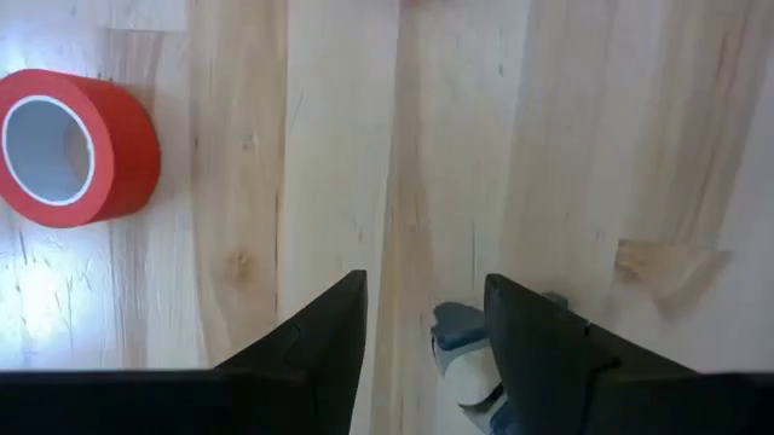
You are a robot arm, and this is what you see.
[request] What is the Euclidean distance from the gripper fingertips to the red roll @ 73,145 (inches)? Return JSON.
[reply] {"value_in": 7.0}
